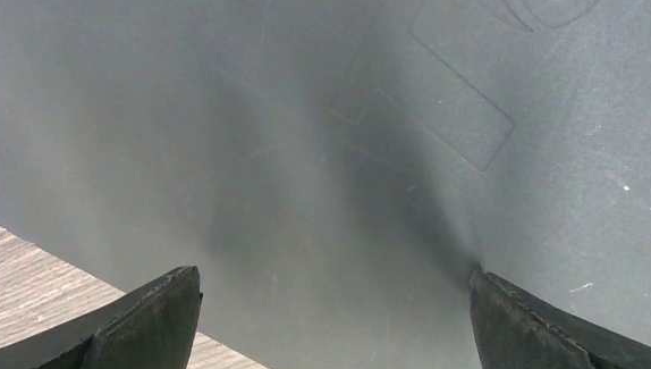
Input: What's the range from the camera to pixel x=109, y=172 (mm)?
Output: 161
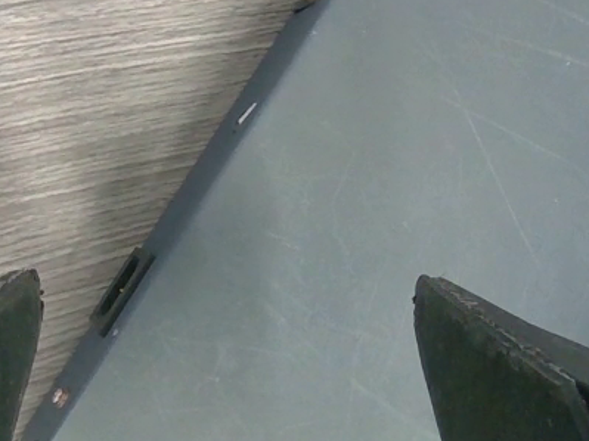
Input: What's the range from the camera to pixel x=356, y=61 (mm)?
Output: 222
